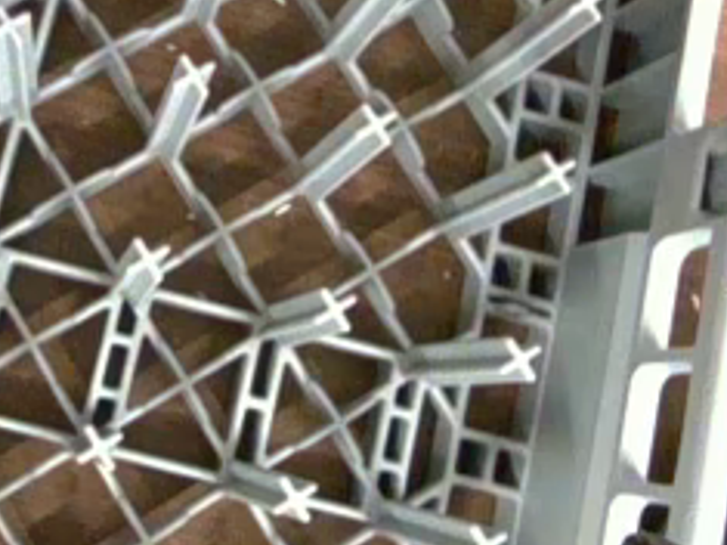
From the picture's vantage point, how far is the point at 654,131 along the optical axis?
37.3 centimetres

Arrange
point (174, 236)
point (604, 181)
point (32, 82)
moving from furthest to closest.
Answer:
point (604, 181), point (174, 236), point (32, 82)

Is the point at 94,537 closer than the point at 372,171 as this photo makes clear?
Yes

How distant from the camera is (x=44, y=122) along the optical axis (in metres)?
0.347

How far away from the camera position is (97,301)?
13.22 inches

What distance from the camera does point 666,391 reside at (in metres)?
0.340

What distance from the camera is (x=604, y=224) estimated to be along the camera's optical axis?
388mm

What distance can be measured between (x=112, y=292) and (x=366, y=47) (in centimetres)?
13.5

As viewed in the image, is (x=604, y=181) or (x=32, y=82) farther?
(x=604, y=181)

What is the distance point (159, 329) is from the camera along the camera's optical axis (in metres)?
0.346

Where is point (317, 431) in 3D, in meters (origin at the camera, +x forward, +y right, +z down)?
(0.356, -0.017, 0.055)

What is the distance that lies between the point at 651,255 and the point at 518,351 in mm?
73

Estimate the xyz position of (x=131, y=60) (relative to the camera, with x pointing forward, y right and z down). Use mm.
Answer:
(360, -85, -78)

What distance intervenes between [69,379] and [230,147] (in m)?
0.103

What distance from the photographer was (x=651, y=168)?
362 mm

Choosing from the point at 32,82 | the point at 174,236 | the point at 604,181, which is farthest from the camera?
the point at 604,181

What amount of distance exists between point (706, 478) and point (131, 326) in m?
0.178

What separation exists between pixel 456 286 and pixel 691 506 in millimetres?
116

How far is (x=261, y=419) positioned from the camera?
1.149 ft

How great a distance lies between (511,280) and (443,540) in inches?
3.93

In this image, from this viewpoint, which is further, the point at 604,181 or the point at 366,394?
the point at 604,181

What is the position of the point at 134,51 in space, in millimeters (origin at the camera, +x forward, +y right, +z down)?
(359, -84, -81)

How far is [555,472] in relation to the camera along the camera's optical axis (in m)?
0.357
